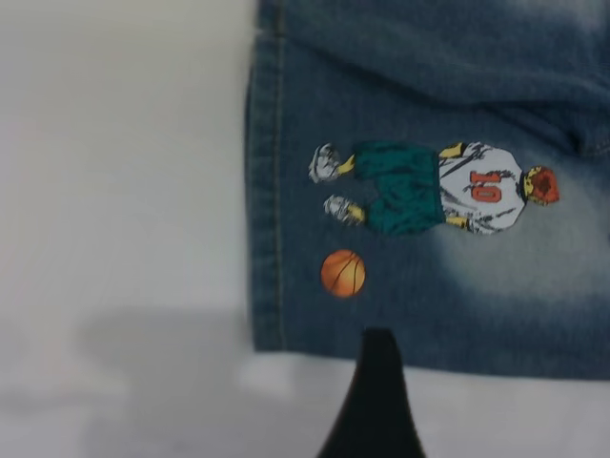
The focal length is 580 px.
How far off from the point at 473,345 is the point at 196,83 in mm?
234

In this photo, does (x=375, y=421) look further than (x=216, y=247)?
No

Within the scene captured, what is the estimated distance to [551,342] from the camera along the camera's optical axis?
1.219 feet

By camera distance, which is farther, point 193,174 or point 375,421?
point 193,174

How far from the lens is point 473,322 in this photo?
363mm

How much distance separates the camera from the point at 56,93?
1.123 ft

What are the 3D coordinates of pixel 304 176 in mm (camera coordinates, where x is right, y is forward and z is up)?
(-4, 357, 36)

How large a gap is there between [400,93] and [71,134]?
20.2 cm

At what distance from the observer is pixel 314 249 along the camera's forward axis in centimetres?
34.9

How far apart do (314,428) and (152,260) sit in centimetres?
13.3

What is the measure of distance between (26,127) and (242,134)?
12.2 centimetres

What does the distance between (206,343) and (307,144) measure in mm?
134

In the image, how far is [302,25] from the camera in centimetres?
37.2

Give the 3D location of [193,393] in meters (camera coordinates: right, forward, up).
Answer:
(-0.065, 0.324, -0.088)

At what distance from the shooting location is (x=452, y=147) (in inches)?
15.05

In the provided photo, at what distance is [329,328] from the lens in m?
0.343

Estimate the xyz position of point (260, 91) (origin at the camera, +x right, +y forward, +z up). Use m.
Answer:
(-0.031, 0.363, 0.089)

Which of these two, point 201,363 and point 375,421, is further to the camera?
point 201,363

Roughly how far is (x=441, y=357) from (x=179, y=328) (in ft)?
0.514

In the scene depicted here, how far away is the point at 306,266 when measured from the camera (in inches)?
13.63

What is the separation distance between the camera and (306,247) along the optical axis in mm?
348
